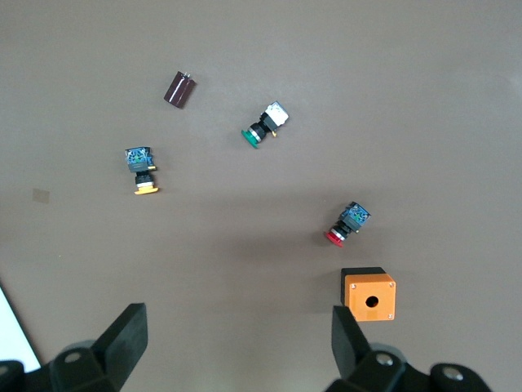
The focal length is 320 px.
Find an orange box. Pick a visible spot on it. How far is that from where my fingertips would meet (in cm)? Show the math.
Where the fingertips would meet: at (242, 312), depth ≈ 16.4 cm
Orange box: at (369, 289), depth ≈ 52.4 cm
Forward = object depth − fingertip depth = 52.4 − 16.4 = 36.0 cm
Right of the fingertips ≈ 18.7 cm
Down from the fingertips ≈ 9.4 cm
Straight-line distance = √(forward² + right² + down²) = √(36.0² + 18.7² + 9.4²) = 41.6 cm
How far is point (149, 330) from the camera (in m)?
0.61
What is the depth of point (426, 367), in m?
0.62
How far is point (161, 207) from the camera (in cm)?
56.7
